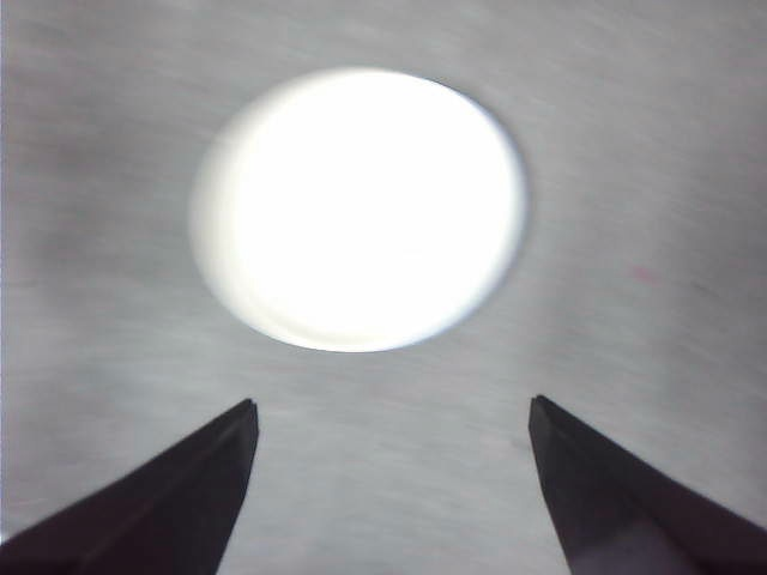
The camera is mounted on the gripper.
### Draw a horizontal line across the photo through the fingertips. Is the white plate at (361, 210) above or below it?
above

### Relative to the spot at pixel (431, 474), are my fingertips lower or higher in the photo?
higher

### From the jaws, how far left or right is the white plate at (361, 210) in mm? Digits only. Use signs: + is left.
23

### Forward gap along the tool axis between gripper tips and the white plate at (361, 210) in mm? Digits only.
274

